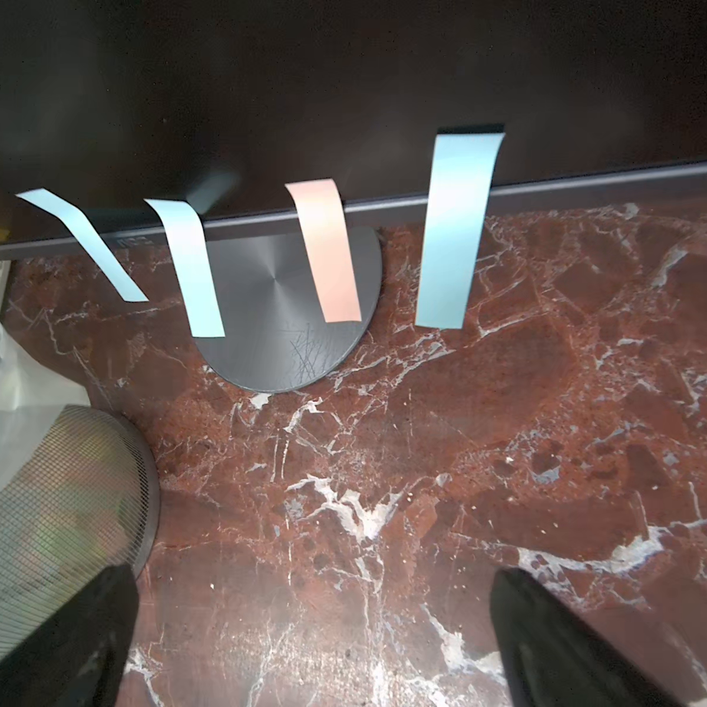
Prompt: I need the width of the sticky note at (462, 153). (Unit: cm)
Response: 2

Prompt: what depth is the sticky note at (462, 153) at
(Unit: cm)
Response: 13

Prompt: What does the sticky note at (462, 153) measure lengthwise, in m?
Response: 0.07

